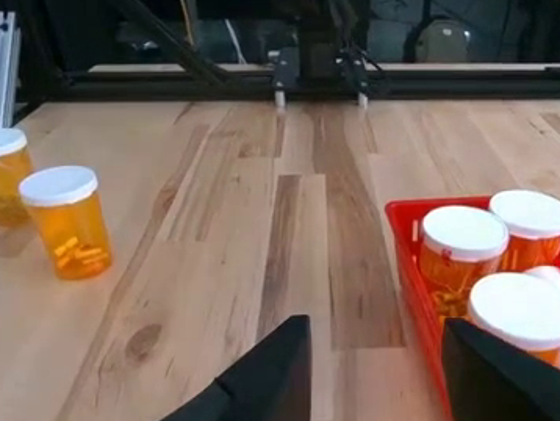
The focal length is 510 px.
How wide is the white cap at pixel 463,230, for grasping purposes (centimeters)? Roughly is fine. 4 cm
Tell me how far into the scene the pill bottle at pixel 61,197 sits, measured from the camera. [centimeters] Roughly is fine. 31 cm
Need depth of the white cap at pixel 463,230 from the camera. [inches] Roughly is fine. 11 in
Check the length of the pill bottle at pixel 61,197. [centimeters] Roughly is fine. 8 cm
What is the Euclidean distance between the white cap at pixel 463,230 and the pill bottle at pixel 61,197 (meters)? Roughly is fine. 0.24 m
